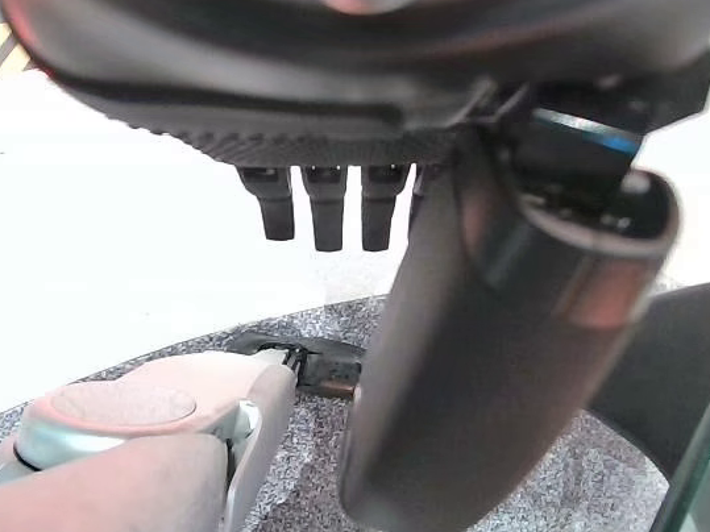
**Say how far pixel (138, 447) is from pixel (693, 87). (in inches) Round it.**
approximately 8 in

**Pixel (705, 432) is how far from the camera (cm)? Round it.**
approximately 20 cm

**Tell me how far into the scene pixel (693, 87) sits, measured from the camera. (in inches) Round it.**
approximately 2 in

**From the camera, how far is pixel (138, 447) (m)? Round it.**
approximately 0.16 m

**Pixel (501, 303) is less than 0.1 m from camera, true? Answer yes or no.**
yes

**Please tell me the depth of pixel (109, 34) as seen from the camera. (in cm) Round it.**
approximately 5 cm

